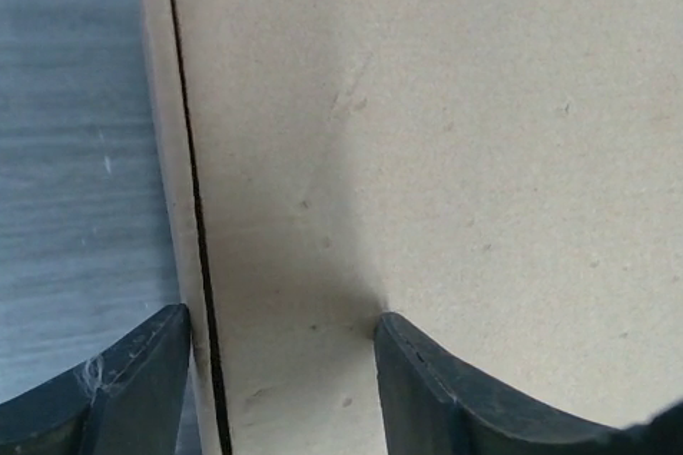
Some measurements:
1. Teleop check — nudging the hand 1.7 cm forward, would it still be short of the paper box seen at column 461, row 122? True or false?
True
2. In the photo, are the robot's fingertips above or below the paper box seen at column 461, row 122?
Below
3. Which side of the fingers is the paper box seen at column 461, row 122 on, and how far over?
Right: 5 cm
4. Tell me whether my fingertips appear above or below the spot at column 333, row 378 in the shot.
Above
